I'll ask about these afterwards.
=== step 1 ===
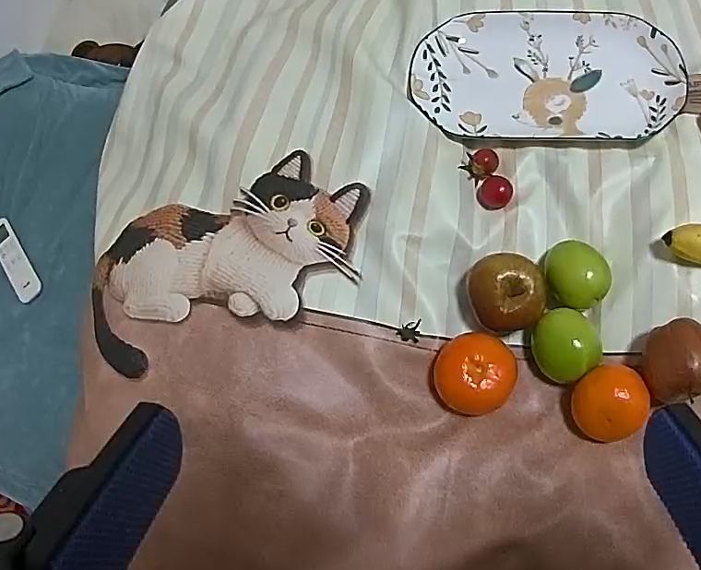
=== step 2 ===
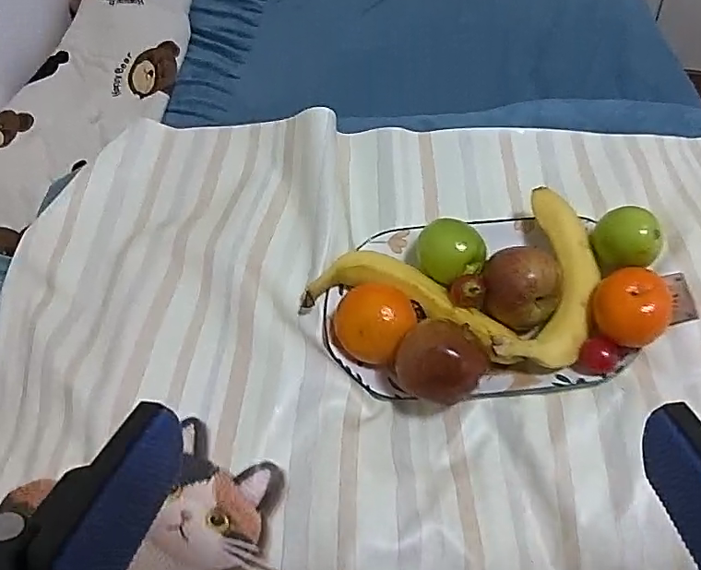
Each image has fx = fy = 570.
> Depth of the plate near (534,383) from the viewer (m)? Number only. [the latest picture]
0.408
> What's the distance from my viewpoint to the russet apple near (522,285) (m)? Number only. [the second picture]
0.401
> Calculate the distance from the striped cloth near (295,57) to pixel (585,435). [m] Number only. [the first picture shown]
0.442
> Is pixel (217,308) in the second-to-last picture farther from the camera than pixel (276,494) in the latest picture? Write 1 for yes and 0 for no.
1
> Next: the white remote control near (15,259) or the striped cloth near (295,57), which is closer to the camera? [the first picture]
striped cloth
